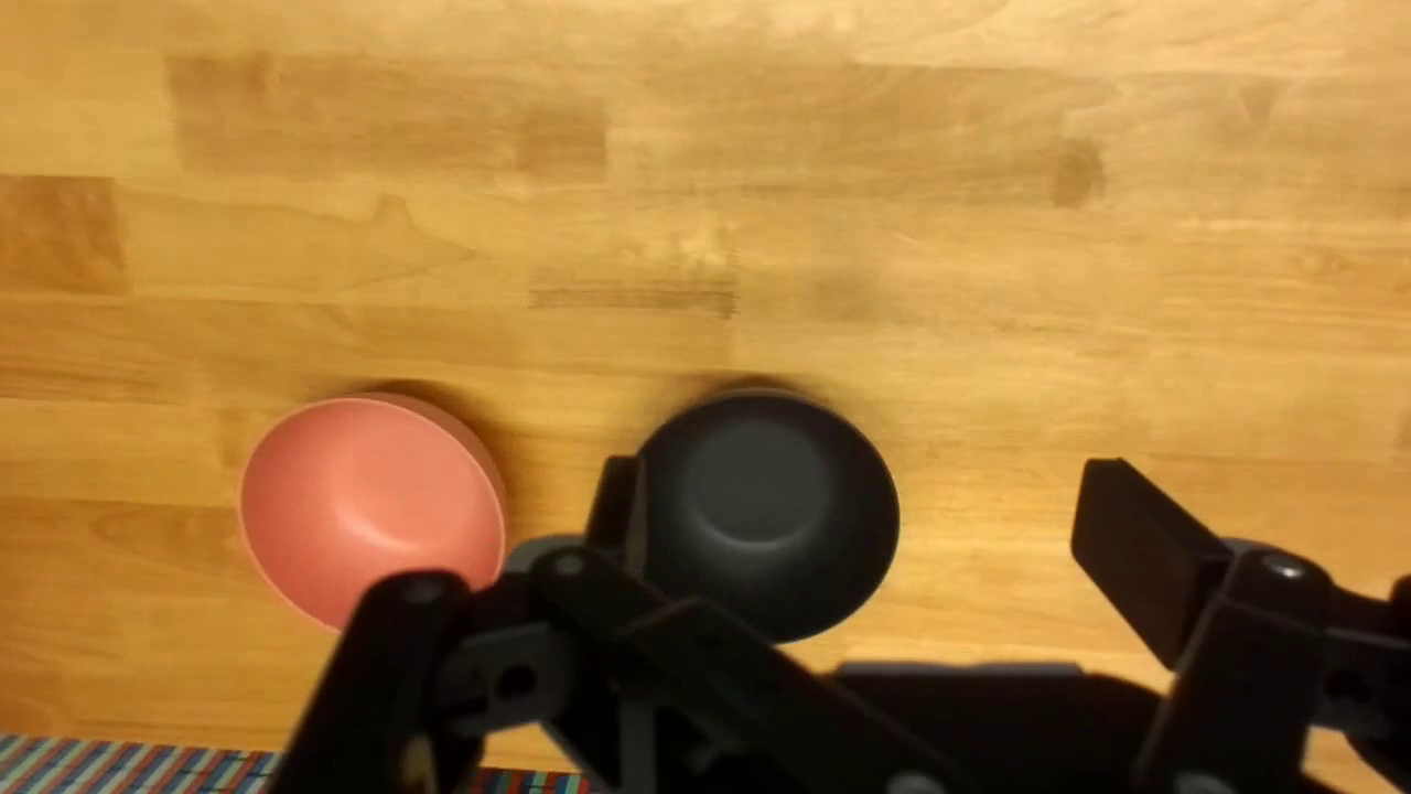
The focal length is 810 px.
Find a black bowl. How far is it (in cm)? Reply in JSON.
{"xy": [772, 492], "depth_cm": 55.2}
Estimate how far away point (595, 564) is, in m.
0.115
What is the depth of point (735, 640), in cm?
9.1
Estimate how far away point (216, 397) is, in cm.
56.0
